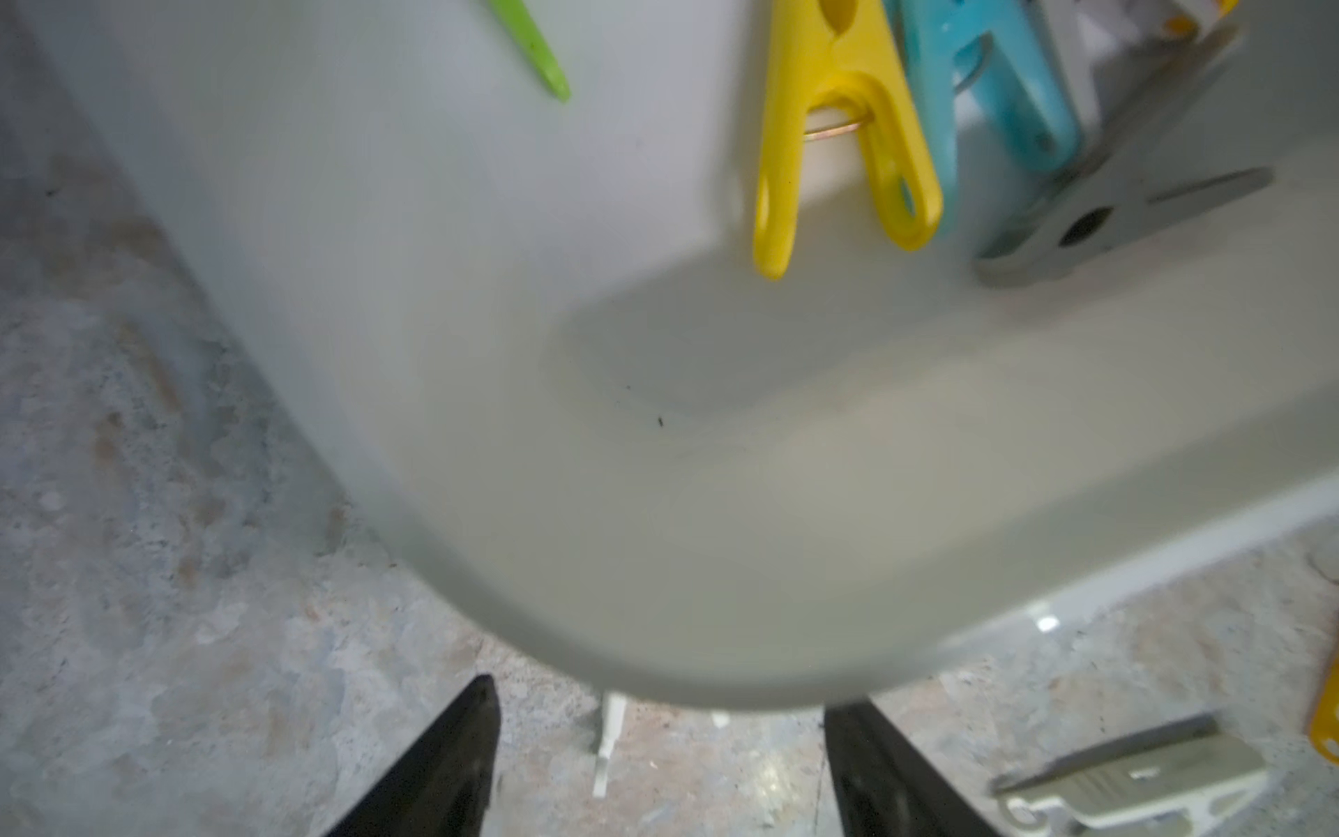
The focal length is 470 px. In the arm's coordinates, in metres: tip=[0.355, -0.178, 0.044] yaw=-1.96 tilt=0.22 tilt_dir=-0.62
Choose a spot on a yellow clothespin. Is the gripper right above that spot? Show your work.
Yellow clothespin: pixel (834, 65)
Spot straight below the gripper: (654, 590)
Gap right in the picture ≈ 0.034 m
Gap up in the picture ≈ 0.111 m
Picture right, in the arm's axes = (cos(yaw), sin(yaw)) = (cos(-1.96), sin(-1.96)) = (-0.379, -0.925)
Picture up, in the arm's axes = (-sin(yaw), cos(yaw)) = (0.925, -0.379)
Move = gap right × picture right + gap up × picture up = 0.034 × (-0.379, -0.925) + 0.111 × (0.925, -0.379) = (0.090, -0.074) m
New position = tip + move = (0.355, -0.178) + (0.090, -0.074) = (0.445, -0.252) m
Length of the move = √(0.090² + (-0.074)²) = 0.117 m
Lined up (within 0.02 m)? 0.117 ≥ 0.02, so no
